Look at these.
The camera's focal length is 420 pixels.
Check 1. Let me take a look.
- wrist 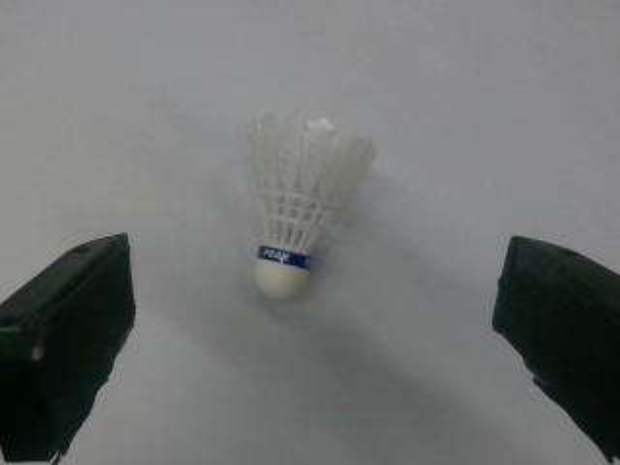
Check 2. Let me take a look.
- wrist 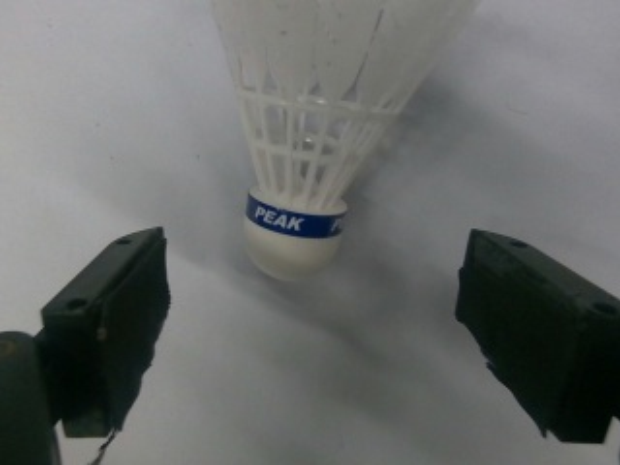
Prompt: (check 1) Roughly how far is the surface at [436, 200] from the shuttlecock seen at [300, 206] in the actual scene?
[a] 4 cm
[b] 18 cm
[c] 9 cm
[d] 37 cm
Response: [c]

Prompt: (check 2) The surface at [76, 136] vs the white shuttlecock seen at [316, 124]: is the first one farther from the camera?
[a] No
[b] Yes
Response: [b]

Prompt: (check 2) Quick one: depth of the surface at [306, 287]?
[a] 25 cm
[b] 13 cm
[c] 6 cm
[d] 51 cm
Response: [b]

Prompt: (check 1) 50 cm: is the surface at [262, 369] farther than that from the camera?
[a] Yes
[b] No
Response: [b]

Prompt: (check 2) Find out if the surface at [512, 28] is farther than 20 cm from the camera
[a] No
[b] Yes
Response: [a]

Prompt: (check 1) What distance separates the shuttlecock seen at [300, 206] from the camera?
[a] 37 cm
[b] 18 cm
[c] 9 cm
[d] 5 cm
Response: [b]

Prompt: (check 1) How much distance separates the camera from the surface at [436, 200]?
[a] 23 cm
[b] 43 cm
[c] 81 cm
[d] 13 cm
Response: [a]

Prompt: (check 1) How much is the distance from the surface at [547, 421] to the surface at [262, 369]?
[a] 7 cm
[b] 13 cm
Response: [b]

